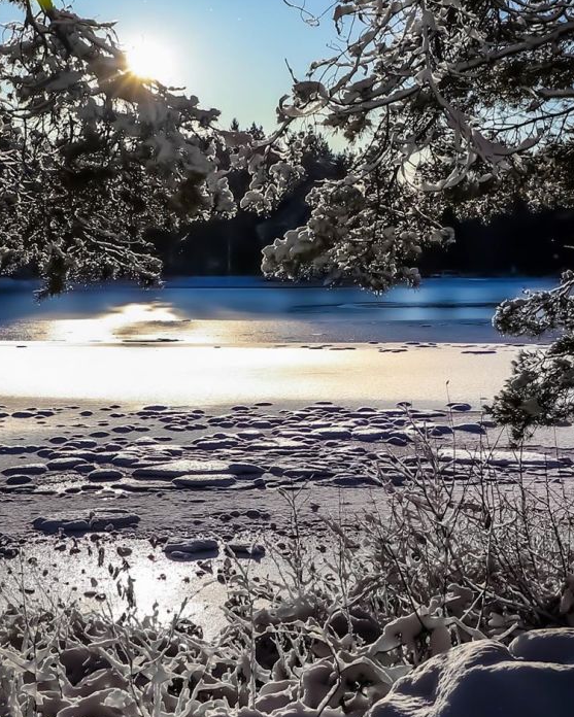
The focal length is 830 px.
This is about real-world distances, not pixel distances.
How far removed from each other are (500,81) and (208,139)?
5.08 ft

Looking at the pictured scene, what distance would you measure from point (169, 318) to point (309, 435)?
47.8ft

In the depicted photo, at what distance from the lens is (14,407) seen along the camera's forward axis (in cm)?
889

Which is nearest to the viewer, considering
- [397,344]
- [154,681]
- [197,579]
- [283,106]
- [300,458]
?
[154,681]

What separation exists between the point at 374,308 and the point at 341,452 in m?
17.2

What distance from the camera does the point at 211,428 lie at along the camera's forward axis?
803 centimetres

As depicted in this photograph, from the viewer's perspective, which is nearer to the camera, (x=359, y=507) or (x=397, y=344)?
(x=359, y=507)

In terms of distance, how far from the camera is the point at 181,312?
24.0 metres

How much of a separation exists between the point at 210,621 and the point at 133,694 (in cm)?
150

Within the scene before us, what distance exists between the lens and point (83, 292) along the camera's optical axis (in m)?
32.8

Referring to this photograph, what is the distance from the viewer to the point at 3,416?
27.5 ft

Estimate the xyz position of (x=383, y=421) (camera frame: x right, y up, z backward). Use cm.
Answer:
(94, -61, -815)

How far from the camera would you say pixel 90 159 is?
9.52ft

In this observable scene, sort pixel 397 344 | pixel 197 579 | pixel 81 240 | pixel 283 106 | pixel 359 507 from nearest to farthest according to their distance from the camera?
pixel 283 106 < pixel 81 240 < pixel 197 579 < pixel 359 507 < pixel 397 344

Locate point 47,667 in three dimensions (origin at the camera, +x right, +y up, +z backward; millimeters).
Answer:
(-858, -1107, -2945)

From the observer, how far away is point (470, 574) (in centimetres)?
378

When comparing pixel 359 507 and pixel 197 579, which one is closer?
pixel 197 579

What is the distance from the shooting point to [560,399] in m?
4.23

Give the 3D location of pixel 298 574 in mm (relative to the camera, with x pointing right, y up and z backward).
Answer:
(47, -918, -3551)

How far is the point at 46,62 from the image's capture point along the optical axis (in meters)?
2.90

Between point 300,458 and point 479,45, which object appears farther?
point 300,458

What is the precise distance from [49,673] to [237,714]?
758mm

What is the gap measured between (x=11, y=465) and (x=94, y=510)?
4.57 feet
